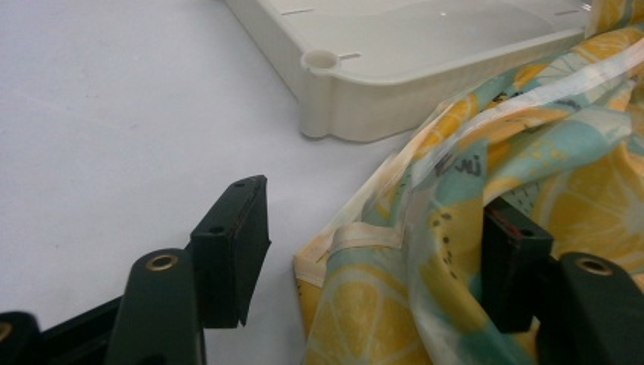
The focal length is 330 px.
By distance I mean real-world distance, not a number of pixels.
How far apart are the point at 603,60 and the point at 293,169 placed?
119 millimetres

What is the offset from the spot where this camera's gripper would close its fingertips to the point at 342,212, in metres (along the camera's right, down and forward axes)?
(-0.002, 0.004, 0.013)

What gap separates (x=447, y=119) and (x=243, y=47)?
144mm

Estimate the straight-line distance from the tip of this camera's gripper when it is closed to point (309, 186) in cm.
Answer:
3.2

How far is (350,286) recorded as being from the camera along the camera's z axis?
7.1 cm

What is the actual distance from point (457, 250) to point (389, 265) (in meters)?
0.01

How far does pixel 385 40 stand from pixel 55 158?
0.648 ft

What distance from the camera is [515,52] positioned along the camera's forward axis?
158 millimetres

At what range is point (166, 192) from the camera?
0.434ft

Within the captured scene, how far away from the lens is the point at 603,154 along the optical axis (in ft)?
0.25

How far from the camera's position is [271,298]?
110mm

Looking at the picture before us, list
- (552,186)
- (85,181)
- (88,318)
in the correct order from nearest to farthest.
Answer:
(88,318), (552,186), (85,181)

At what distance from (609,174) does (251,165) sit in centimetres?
12.1

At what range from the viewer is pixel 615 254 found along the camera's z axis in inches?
3.33

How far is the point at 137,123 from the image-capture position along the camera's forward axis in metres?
0.15

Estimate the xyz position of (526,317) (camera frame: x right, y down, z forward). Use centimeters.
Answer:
(4.3, 2.9, 7.0)

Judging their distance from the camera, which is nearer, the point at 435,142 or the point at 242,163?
the point at 435,142

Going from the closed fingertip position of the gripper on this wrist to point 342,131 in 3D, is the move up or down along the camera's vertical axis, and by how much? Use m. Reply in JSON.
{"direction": "up", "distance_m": 0.031}

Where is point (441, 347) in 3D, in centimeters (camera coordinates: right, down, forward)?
(2.3, 3.2, 6.3)

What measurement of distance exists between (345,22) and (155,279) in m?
0.22

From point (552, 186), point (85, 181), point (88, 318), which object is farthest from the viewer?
point (85, 181)

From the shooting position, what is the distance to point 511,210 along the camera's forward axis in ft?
0.25

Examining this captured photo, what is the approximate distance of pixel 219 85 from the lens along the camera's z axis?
0.18 metres

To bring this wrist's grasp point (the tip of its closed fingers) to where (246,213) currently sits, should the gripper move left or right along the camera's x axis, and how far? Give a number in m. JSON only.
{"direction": "left", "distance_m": 0.028}

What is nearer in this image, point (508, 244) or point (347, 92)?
point (508, 244)

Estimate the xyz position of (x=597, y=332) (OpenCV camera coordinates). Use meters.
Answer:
(0.040, 0.022, 0.048)

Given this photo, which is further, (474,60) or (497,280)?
(474,60)
